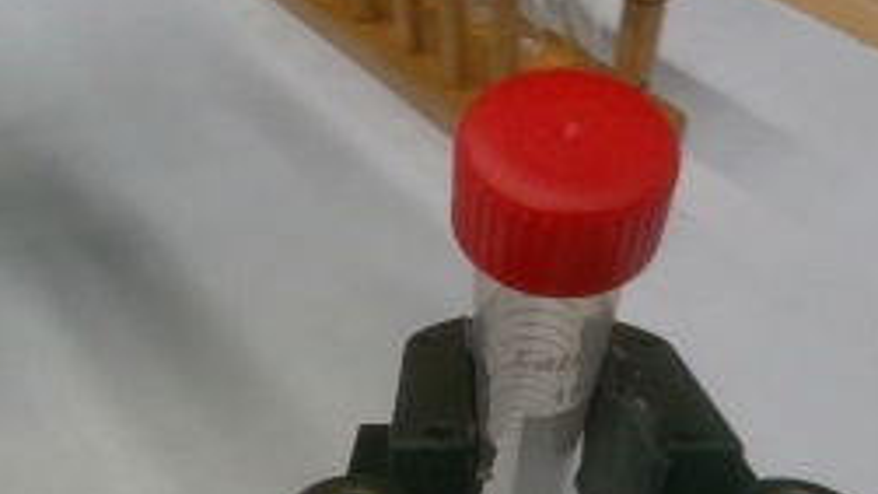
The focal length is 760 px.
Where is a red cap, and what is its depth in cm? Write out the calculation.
Location: (568, 145)
Edge pixels: (559, 296), (571, 72)
Span in the image = sqrt((571 - 559)^2 + (296 - 72)^2) = 224 px
Real span: about 1.9 cm
Distance from the camera = focal length * real span / span in the image = 760 * 1.9 / 224 = 6.4 cm
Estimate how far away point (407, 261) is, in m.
0.271
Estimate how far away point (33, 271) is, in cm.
27.0
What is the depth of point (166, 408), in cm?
23.7
